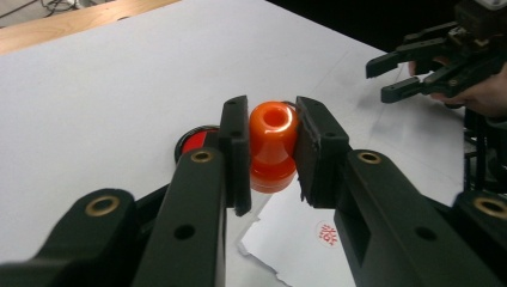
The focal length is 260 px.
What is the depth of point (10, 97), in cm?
24.9
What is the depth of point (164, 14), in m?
0.414
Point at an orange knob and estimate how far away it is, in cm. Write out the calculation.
Location: (273, 116)
Opposite edges: (273, 102), (273, 191)
Size in pixels = 191 - 102 = 89 px
True size ≈ 3.8 cm
Depth = focal length * true size / size in pixels = 260 * 3.8 / 89 = 11.1 cm
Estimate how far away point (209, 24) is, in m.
0.421
